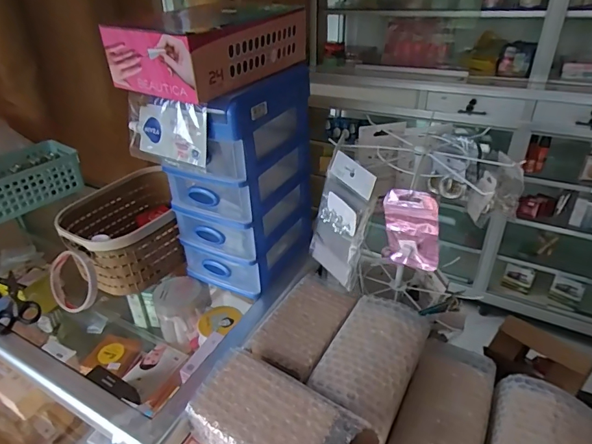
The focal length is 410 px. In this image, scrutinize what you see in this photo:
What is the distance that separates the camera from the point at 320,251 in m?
0.552

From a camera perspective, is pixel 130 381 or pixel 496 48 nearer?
pixel 130 381

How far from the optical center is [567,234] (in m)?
1.668

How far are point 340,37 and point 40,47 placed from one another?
137.7 cm

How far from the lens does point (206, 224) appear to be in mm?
543

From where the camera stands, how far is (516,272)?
178.2 cm

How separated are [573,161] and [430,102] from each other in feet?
1.866

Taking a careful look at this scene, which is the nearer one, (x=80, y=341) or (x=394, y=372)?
(x=394, y=372)

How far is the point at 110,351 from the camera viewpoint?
0.730 m

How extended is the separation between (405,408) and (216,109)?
398 millimetres

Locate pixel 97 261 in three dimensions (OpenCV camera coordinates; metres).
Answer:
(-0.261, 0.052, 0.530)

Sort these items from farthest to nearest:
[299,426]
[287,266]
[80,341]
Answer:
[80,341] > [287,266] > [299,426]

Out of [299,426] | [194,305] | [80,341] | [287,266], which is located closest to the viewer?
[299,426]

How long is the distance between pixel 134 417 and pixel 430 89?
1.494 meters

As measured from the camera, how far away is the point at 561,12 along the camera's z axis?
1386 millimetres

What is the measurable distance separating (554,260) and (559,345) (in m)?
1.256

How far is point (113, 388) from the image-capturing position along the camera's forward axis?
59.7 centimetres

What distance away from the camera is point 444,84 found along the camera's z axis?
1.582 metres

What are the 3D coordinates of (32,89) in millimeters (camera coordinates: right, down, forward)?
(-585, -294, 888)

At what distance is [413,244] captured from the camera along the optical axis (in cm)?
47.0

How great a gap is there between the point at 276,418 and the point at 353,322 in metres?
0.155

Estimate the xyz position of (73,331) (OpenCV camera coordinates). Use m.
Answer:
(-0.599, 0.294, 1.082)

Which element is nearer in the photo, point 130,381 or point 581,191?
point 130,381
